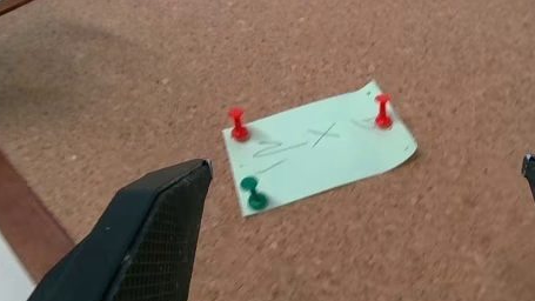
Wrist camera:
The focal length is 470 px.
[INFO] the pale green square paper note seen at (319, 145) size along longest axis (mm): 77
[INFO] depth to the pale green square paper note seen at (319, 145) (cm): 20.3
